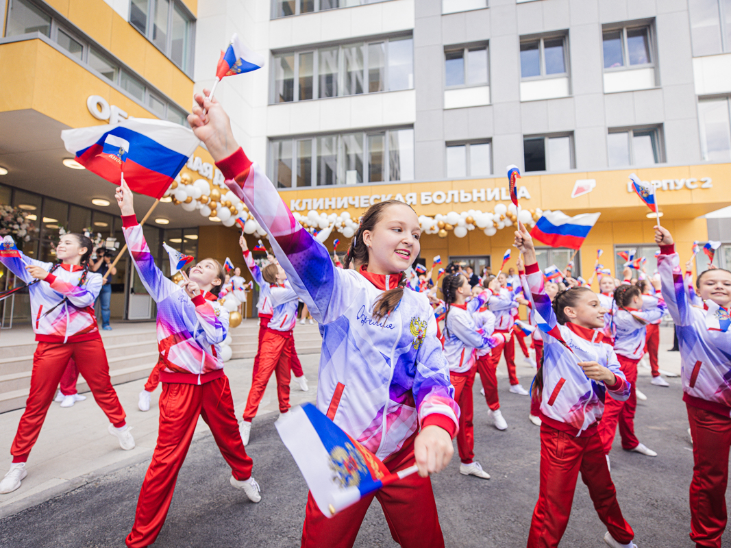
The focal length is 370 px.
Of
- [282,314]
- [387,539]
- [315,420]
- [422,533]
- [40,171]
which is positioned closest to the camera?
[315,420]

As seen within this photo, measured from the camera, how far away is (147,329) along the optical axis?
31.8 ft

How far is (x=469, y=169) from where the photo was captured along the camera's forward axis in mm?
14307

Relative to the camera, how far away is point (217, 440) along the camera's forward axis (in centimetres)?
297

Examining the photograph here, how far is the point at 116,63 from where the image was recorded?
937 centimetres

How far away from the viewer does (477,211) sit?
12.1m

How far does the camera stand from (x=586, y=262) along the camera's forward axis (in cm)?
1355

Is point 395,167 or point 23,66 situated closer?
point 23,66

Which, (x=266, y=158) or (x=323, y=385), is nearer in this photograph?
(x=323, y=385)

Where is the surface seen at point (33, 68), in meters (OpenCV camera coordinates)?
(-5.40, -3.35, 5.84)

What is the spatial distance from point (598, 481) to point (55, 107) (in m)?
8.71

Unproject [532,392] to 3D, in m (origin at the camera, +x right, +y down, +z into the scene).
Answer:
(1.33, 0.95, 3.03)

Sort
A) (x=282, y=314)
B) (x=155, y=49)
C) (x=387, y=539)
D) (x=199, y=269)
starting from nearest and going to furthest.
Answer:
(x=387, y=539)
(x=199, y=269)
(x=282, y=314)
(x=155, y=49)

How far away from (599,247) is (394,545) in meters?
13.9

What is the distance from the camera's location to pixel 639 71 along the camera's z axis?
13.6 m

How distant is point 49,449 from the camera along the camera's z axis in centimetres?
399

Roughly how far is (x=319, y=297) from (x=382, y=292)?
28 centimetres

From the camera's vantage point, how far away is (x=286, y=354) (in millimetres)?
5469

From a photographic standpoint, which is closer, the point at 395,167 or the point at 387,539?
the point at 387,539

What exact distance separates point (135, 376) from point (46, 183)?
5.56 metres

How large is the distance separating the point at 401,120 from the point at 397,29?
12.4ft

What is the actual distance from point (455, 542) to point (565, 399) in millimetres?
1329

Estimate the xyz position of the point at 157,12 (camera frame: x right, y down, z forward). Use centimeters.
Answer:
(-634, -794, 1106)
